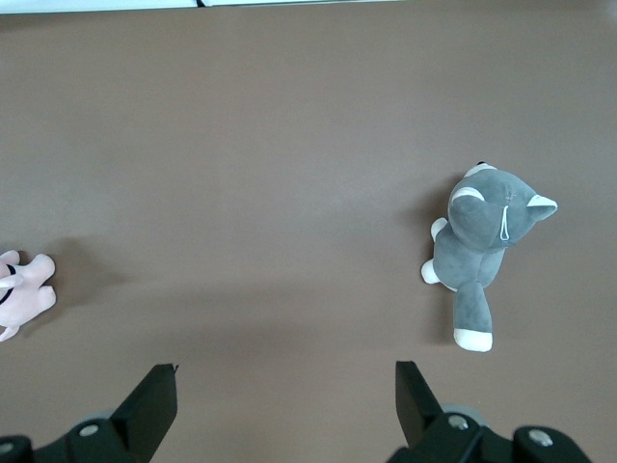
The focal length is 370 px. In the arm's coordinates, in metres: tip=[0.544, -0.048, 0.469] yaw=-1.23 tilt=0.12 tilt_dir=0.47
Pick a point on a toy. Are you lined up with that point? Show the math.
Toy: pixel (494, 207)
Going straight down, the gripper lands at: (306, 269)
Gap right in the picture ≈ 0.251 m
Gap up in the picture ≈ 0.092 m
Picture right, in the arm's axes = (cos(yaw), sin(yaw)) = (cos(-1.23), sin(-1.23)) = (0.334, -0.942)
Picture up, in the arm's axes = (-sin(yaw), cos(yaw)) = (0.942, 0.334)
Move = gap right × picture right + gap up × picture up = 0.251 × (0.334, -0.942) + 0.092 × (0.942, 0.334) = (0.170, -0.206) m
Goal = tip + move = (0.544, -0.048) + (0.170, -0.206) = (0.714, -0.254) m
Length of the move = √(0.170² + (-0.206)²) = 0.267 m
Lined up (within 0.02 m)? 0.267 ≥ 0.02, so no
